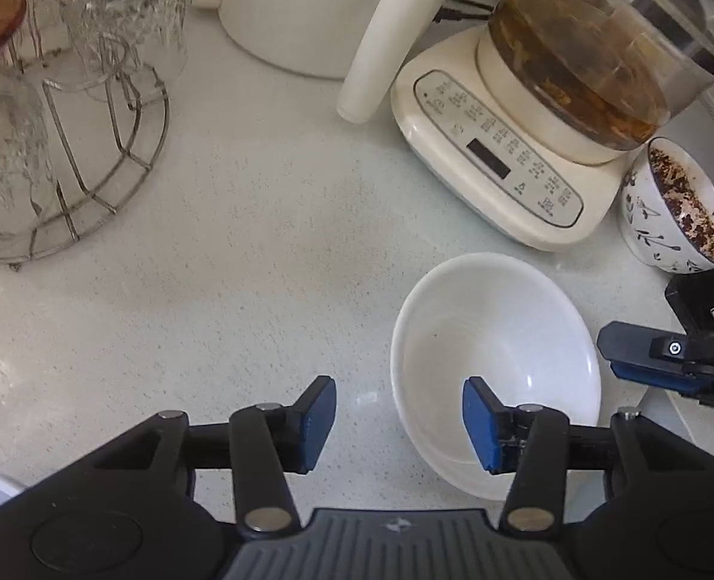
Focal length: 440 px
Operator: I'd like the distance from the camera to the empty white bowl at (493, 350). (in cm) Round it.
Robot: 25 centimetres
Operator: Which has the larger distance to the camera, the pale counter at (259, 242) or point (591, 240)?
Robot: point (591, 240)
Operator: Give me the depth of point (137, 295). (in cm) Round it.
Robot: 20 centimetres
Operator: need distance the pale counter at (259, 242) to point (581, 206)
(in cm) Round it.
Robot: 21 centimetres
Operator: So how far away from us is point (158, 114) in this picture, in cm? Round it.
Robot: 24 centimetres
